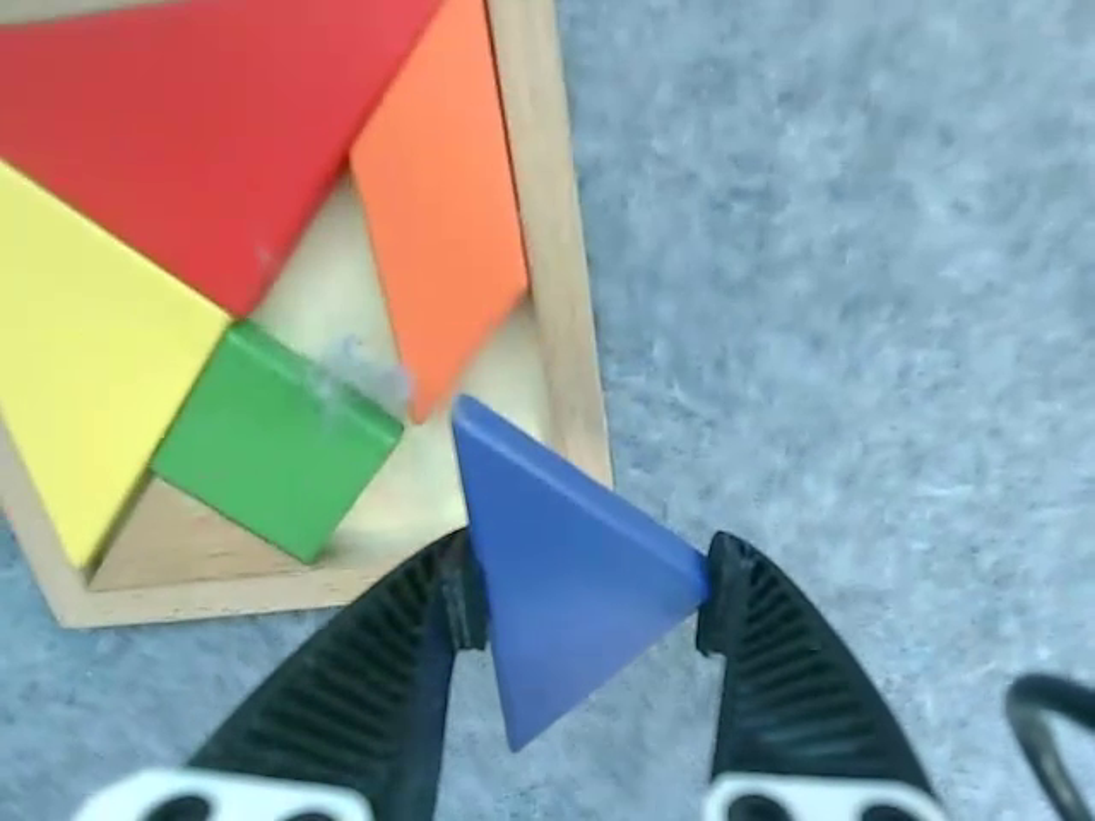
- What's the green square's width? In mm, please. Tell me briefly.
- Approximately 35 mm.
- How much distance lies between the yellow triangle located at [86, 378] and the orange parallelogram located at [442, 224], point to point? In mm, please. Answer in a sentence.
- That's roughly 72 mm.
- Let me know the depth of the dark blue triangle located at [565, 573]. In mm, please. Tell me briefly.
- About 113 mm.
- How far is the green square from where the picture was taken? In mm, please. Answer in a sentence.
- The depth is 144 mm.
